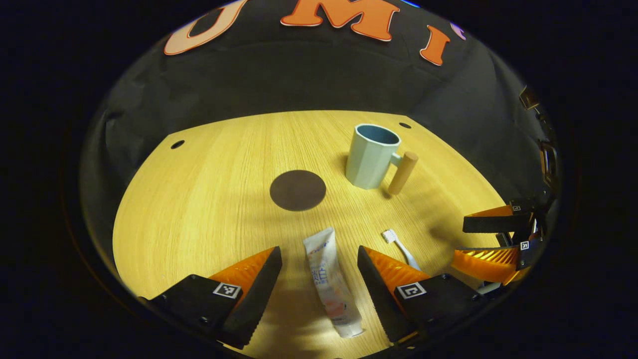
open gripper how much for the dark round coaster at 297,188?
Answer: 105 mm
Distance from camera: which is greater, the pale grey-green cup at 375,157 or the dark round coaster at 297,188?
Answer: the dark round coaster
